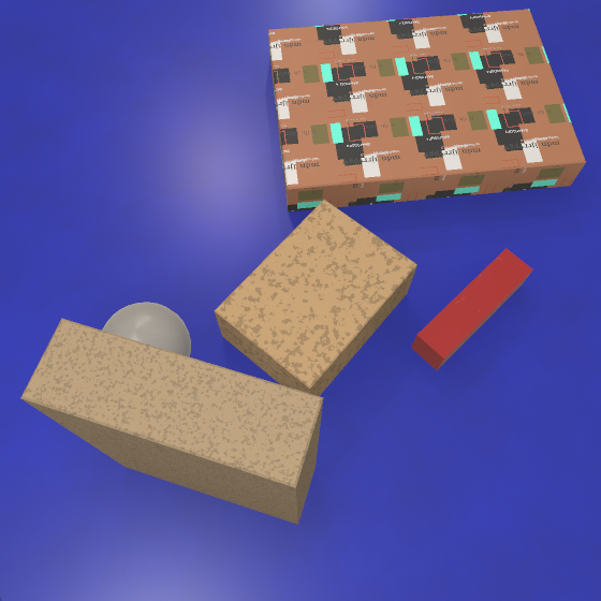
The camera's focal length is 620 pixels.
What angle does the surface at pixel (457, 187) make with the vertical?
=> about 0 degrees
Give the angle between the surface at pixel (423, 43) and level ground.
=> about 0 degrees
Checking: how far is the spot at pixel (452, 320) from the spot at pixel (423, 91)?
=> about 15.9 centimeters
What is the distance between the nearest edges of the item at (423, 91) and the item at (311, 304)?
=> about 1.7 centimeters
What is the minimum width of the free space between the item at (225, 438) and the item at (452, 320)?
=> about 8.7 centimeters
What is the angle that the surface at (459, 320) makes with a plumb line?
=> about 90 degrees
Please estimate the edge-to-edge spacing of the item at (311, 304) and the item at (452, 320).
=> about 2.2 centimeters
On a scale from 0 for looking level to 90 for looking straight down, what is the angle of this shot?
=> about 65 degrees
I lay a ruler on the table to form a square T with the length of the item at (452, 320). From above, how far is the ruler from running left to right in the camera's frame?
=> about 46 degrees
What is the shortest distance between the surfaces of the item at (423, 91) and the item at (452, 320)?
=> about 5.1 centimeters
